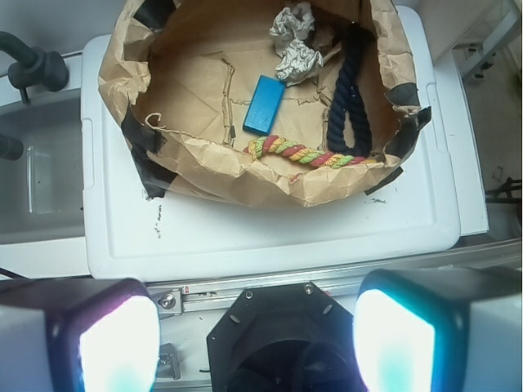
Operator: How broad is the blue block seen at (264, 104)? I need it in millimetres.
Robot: 30 mm.
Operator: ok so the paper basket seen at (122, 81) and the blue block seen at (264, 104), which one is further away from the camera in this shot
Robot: The blue block.
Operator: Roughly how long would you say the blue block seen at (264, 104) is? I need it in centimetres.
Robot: 6.4 cm.
